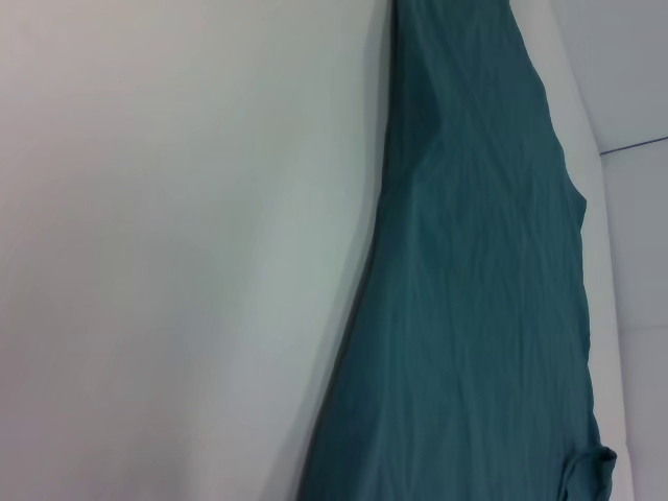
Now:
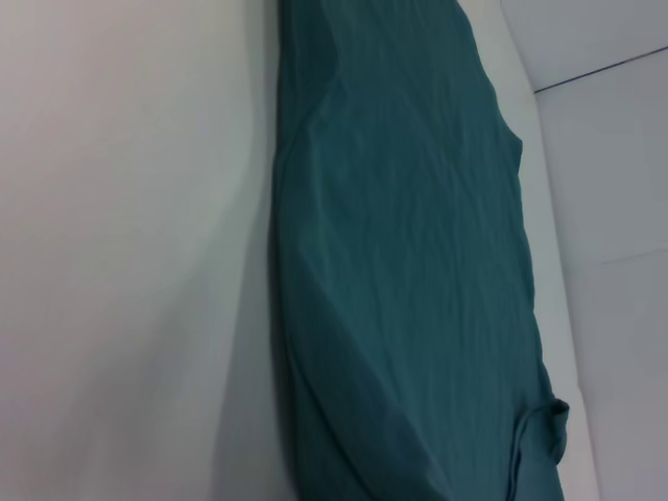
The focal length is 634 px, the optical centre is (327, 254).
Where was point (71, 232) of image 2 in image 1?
[248, 241]
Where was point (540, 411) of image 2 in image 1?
[588, 457]
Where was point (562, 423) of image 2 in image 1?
[608, 471]
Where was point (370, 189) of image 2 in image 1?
[451, 231]
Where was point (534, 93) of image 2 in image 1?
[600, 155]
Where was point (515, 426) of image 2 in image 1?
[563, 467]
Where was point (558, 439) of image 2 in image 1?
[604, 486]
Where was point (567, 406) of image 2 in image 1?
[614, 455]
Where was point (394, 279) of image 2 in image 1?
[466, 312]
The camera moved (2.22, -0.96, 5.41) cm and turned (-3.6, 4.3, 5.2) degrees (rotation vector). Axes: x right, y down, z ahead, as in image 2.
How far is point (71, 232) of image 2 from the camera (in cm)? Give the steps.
In image 1: (248, 241)
Lens distortion: small
Without the rotation = (248, 241) rotated by (3.6, -4.3, -5.2) degrees = (196, 210)
Disparity in x = 196 - 71 = 125 px
Pixels from centre = 196 - 327 = -131 px
Depth = (focal length × move right - pixels from centre × move ahead) / disparity = (634 × 2.22 - (-131) × 5.41) / 125 = (1407.48 - (-708.71)) / 125 = 2116.19 / 125 = 16.9 cm
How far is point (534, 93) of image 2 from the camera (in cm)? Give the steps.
In image 1: (600, 155)
Lens distortion: small
Without the rotation = (600, 155) rotated by (3.6, -4.3, -5.2) degrees = (537, 95)
Disparity in x = 537 - 534 = 3 px, too small to triangulate
Estimated depth ≈ 119.7 cm
